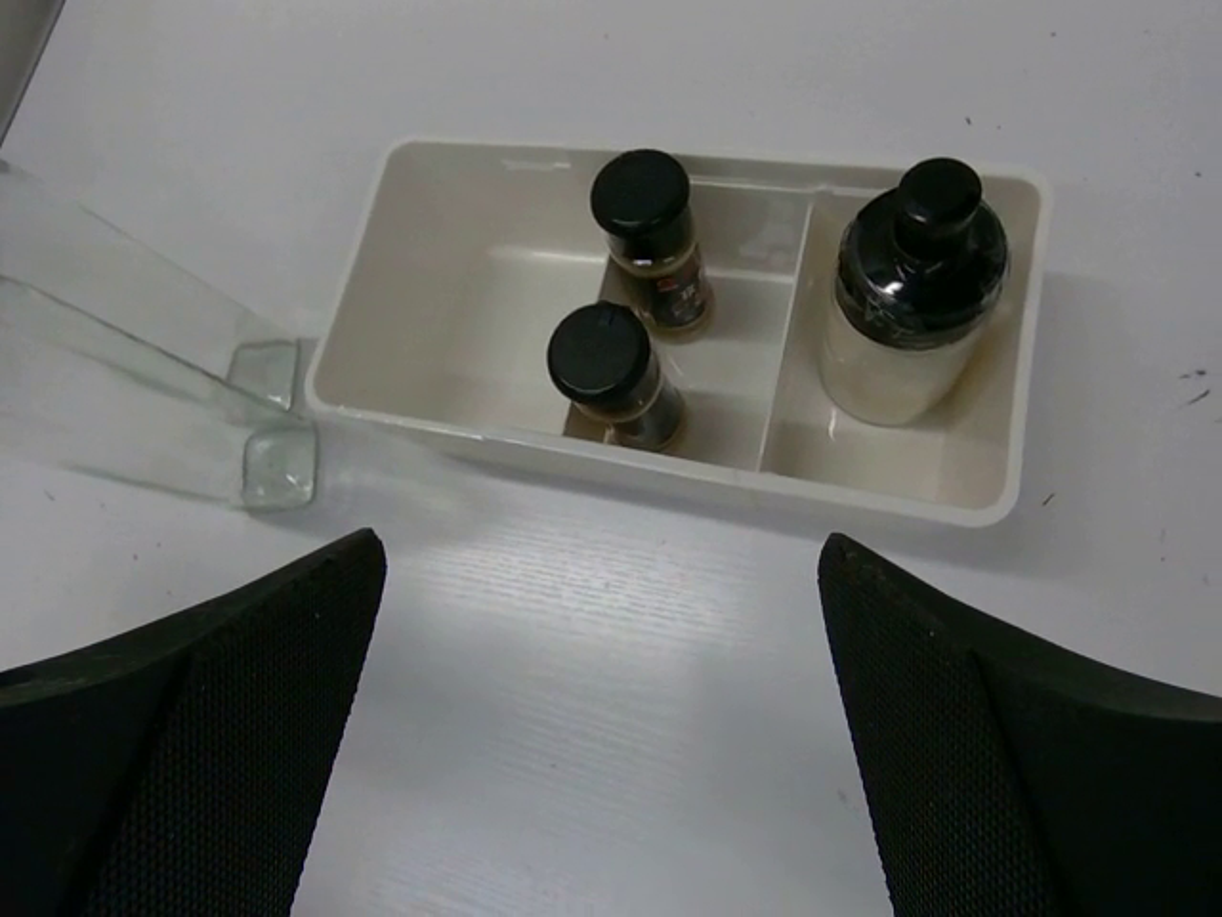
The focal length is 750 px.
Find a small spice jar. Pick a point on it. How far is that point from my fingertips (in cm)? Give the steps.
Where the fingertips would meet: at (598, 549), depth ≈ 14.9 cm
Small spice jar: at (604, 367), depth ≈ 28.1 cm
Forward = object depth - fingertip depth = 28.1 - 14.9 = 13.2 cm
Right of the fingertips ≈ -0.3 cm
Down from the fingertips ≈ -5.1 cm
Distance = √(forward² + right² + down²) = √(13.2² + (-0.3)² + (-5.1)²) = 14.2 cm
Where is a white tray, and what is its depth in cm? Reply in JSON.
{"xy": [482, 249], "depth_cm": 43.0}
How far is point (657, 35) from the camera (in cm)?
45.4
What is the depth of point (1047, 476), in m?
0.338
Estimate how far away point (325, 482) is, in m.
0.427
